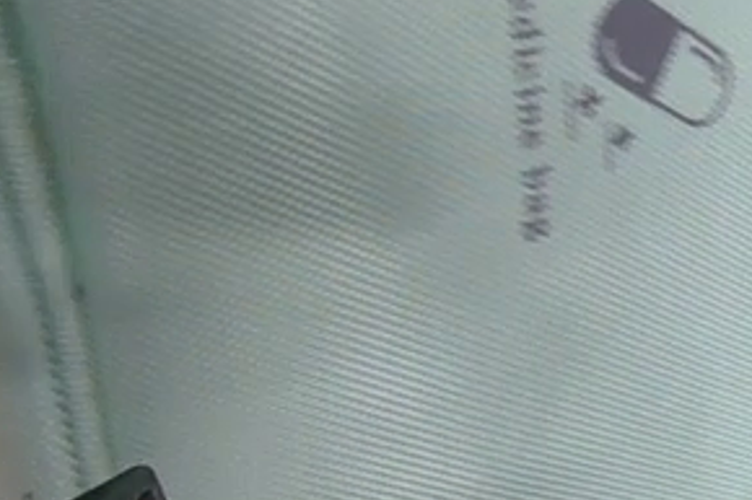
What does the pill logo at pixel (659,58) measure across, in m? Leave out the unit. 0.017
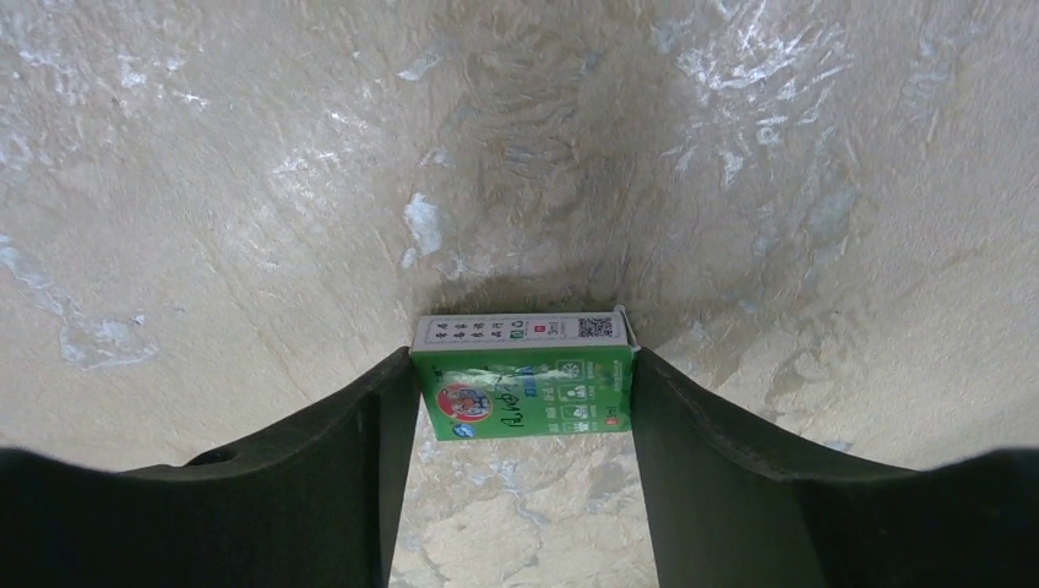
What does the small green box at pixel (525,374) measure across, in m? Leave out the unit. 0.033
